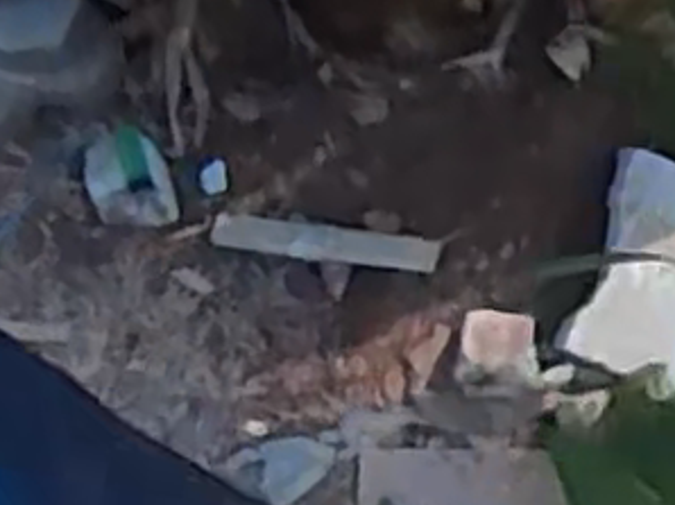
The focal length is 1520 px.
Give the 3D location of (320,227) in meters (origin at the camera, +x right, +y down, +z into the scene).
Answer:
(-0.016, -0.023, 1.425)

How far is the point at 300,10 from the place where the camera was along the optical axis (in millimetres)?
1312

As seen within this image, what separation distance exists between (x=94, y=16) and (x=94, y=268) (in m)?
0.236

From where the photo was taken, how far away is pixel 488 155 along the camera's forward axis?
4.640 ft

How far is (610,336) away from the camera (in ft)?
4.446

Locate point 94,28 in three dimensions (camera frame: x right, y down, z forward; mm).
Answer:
(-228, -210, 1418)

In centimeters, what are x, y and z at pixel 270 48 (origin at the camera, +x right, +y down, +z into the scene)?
(-6.1, -18.5, 137.6)

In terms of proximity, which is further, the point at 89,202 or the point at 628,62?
the point at 89,202

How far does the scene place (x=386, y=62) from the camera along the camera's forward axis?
53.46 inches

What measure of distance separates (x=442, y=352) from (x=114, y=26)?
1.411 feet

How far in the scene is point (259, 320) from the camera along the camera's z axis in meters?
1.428

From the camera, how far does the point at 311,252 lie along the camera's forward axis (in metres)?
1.426

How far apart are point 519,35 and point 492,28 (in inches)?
2.90

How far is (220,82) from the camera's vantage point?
1.497 metres

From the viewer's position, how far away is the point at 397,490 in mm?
1384

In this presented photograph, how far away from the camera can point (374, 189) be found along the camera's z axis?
1426 millimetres

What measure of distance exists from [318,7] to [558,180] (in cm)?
28.5

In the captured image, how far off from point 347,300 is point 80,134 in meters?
0.324

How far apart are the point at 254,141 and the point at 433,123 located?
175 millimetres
